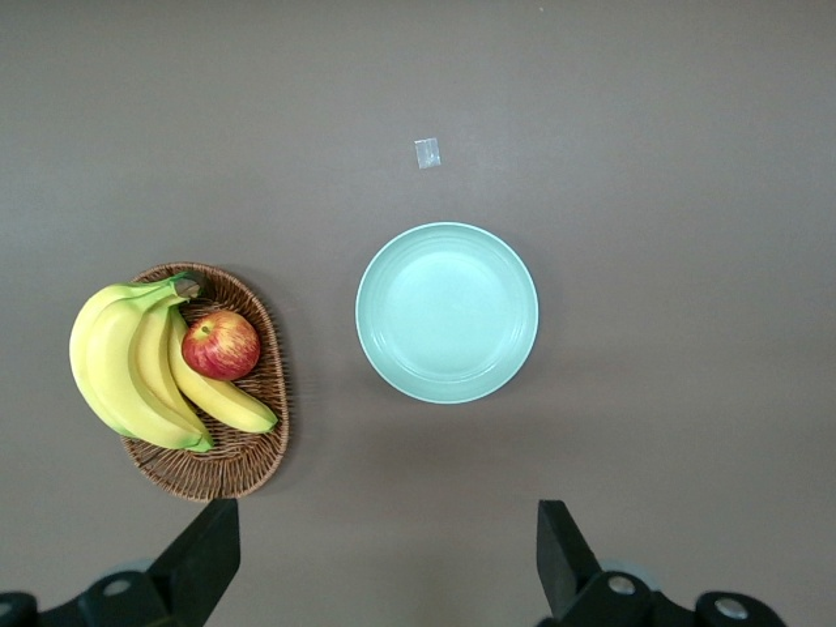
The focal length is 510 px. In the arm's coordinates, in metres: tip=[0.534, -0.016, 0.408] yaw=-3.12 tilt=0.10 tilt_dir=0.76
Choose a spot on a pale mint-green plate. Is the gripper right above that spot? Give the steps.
Pale mint-green plate: pixel (446, 314)
Spot straight below the gripper: (441, 316)
Gap right in the picture: about 0.006 m
Gap up in the picture: about 0.003 m
Picture right, in the arm's axes = (cos(yaw), sin(yaw)) = (cos(-3.12), sin(-3.12)) = (-1.000, -0.022)
Picture up, in the arm's axes = (-sin(yaw), cos(yaw)) = (0.022, -1.000)
Move = gap right * picture right + gap up * picture up = 0.006 * (-1.000, -0.022) + 0.003 * (0.022, -1.000) = (-0.006, -0.003) m
New position = tip + move = (0.534, -0.016) + (-0.006, -0.003) = (0.528, -0.019) m
Distance to move = sqrt((-0.006)^2 + (-0.003)^2) = 0.007 m
Lined up (within 0.02 m)? 0.007 < 0.02, so yes
